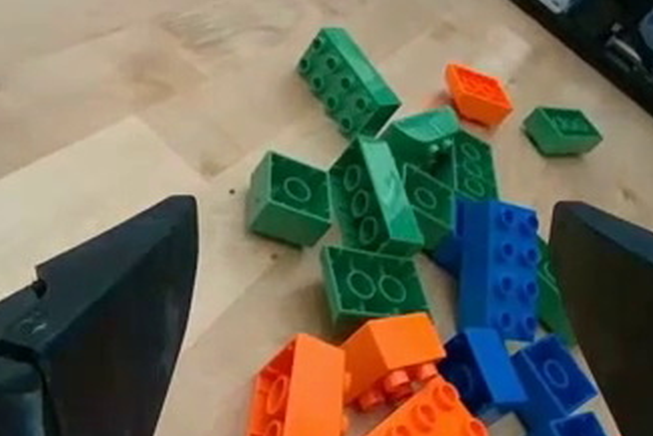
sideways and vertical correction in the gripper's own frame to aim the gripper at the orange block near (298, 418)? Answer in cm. Left by 1.6 cm / down by 10.0 cm.
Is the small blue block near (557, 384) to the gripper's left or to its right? Right.
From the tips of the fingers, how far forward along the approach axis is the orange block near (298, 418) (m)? 0.062 m.
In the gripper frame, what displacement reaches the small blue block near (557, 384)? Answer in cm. Right by 9.7 cm / down by 15.2 cm / forward by 13.5 cm.
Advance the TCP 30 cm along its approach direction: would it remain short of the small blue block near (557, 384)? Nope.
